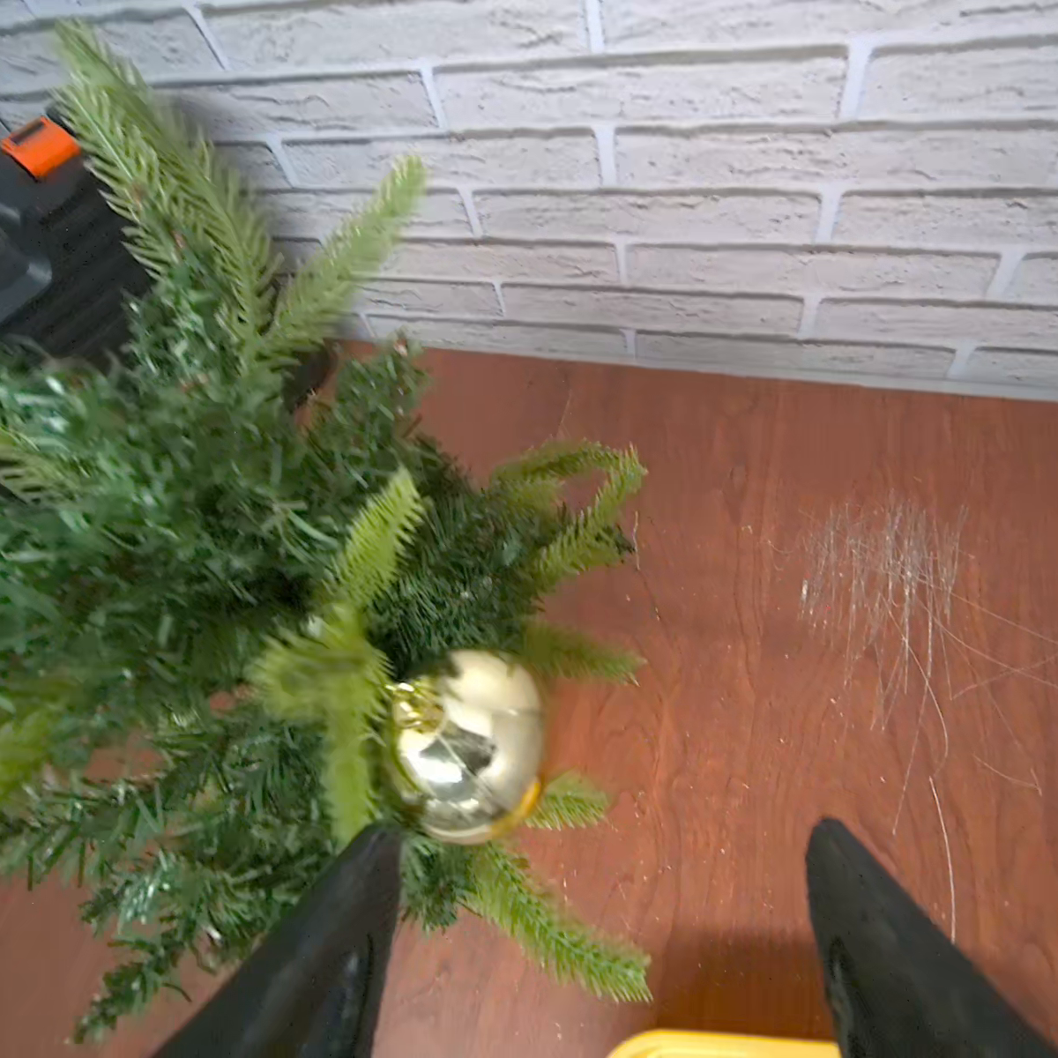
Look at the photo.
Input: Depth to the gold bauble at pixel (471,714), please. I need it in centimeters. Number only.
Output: 17.3
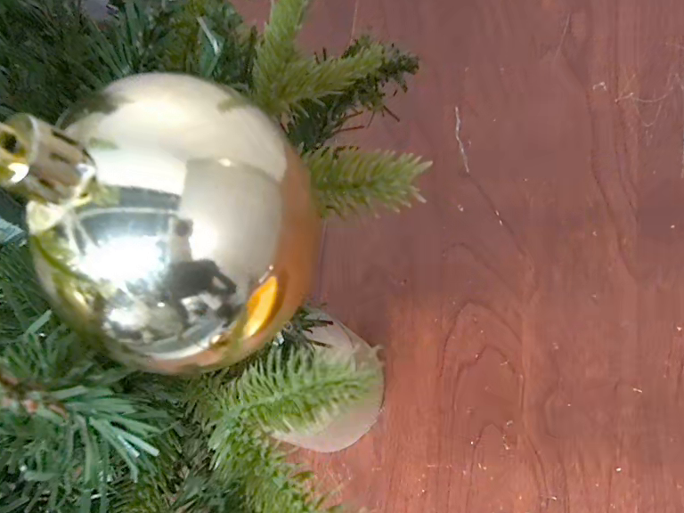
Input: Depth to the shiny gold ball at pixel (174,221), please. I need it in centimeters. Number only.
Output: 10.6
